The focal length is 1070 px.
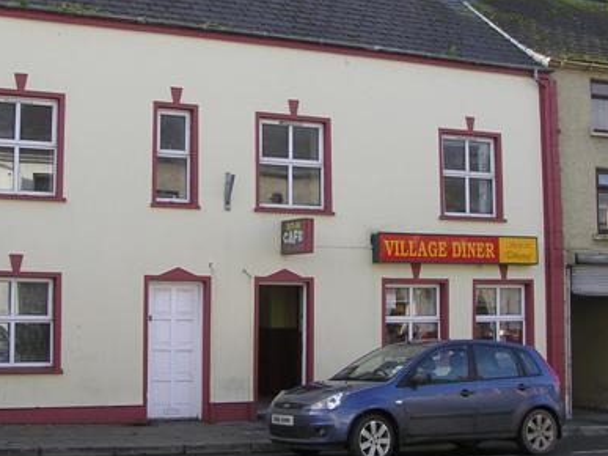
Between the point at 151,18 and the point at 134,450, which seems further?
the point at 151,18

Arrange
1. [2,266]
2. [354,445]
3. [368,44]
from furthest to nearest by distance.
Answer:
1. [368,44]
2. [2,266]
3. [354,445]

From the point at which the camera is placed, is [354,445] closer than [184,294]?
Yes

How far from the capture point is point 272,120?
1855cm

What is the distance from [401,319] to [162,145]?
17.5 feet

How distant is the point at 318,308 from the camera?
1839 cm

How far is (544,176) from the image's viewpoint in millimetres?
21009

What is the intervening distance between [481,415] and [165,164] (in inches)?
266

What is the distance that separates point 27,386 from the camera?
52.7 feet

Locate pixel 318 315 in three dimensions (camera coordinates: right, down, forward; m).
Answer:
(0.24, 1.49, 18.39)

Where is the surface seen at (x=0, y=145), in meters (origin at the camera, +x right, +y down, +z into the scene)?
(-4.69, -1.28, 16.39)

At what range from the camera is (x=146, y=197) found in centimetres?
1722

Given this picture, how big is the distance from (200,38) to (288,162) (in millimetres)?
2603

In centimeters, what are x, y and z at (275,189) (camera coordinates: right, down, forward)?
(-49, -66, 1845)

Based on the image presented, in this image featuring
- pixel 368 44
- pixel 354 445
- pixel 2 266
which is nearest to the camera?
pixel 354 445

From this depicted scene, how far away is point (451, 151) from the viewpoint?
20313 millimetres

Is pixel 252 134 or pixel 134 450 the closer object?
pixel 134 450

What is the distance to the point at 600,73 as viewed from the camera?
22.3 metres

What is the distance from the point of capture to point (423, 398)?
45.1 ft

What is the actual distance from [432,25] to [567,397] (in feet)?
25.0

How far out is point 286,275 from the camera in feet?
59.5

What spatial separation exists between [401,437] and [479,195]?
795 cm

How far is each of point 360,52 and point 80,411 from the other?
8.02m
